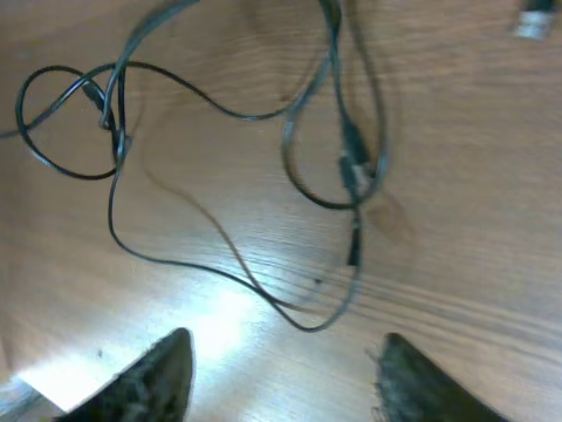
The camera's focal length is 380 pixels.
Prompt: Next, the distance between pixel (361, 102) and pixel (347, 401). Measure in mm. No need to be exact.
Response: 252

Prompt: Next, the distance between pixel (330, 216) and pixel (238, 136). Measure in mm. No need to be exact.
Response: 110

Prompt: Next, the distance between pixel (66, 299) and pixel (440, 258). Measure in mm. No need to be exact.
Response: 599

Prompt: I need to know: is pixel (330, 216) over 380 mm from the camera?
Response: No.

Prompt: How far away from the viewer does pixel (238, 136) sit, in mm? No need to be exact.
Response: 335

Prompt: I'm trying to tell which is farther from the camera, pixel (347, 401) or pixel (66, 299).
Response: pixel (66, 299)

Prompt: Find the depth of pixel (487, 194). Measure in mm. No need to be exact.
Response: 230

